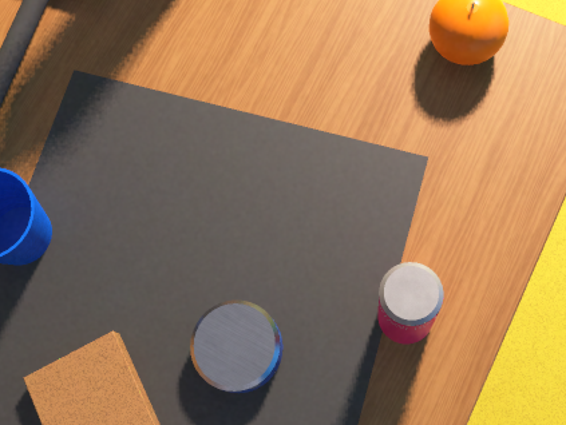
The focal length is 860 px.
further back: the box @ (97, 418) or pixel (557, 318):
pixel (557, 318)
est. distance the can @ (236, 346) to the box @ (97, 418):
15 cm
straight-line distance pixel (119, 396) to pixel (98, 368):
3 cm
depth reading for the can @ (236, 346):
81 cm
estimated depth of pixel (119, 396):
82 cm
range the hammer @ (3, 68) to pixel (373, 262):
45 cm
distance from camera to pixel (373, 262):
85 cm
